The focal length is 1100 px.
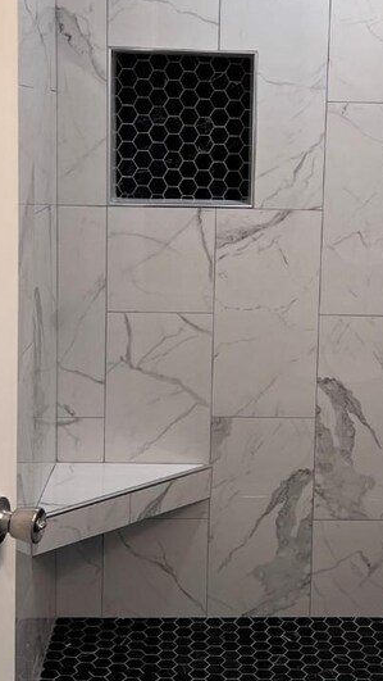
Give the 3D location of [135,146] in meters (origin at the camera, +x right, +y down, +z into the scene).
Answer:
(-0.16, -0.55, 3.09)

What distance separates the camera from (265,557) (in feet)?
10.6

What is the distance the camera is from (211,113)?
3062 millimetres

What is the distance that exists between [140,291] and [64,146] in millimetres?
454

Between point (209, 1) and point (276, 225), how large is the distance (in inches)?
25.2

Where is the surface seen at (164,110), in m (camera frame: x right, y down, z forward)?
(-0.08, -0.65, 3.07)

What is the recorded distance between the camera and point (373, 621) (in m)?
3.25

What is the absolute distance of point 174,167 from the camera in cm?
309

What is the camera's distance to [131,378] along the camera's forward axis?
315 cm

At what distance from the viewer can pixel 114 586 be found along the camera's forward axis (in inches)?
128

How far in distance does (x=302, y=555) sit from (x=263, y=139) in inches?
47.5

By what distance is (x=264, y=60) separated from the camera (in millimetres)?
2980

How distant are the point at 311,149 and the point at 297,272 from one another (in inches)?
13.7

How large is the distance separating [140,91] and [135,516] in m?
1.16

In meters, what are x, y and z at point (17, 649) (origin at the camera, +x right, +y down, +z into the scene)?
(-0.38, 0.68, 2.53)

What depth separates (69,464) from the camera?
10.4ft

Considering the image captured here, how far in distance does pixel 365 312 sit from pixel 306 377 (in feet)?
0.83

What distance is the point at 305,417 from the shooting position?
317 cm
